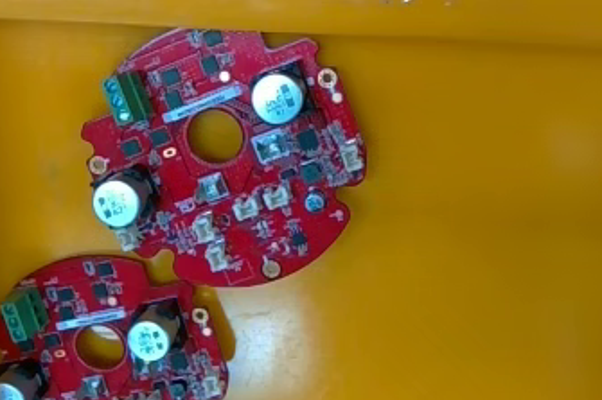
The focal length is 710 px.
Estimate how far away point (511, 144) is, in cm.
24.5
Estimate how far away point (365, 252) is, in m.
0.262
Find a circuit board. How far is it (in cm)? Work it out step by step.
Pixel: (297, 128)
Edges: (94, 151), (364, 165)
Apparent size = sqrt((364 - 94)**2 + (165 - 151)**2) = 270 px
True size ~ 9.2 cm
Distance from the camera = focal length * true size / apparent size = 710 * 9.2 / 270 = 24.2 cm
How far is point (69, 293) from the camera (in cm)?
26.7
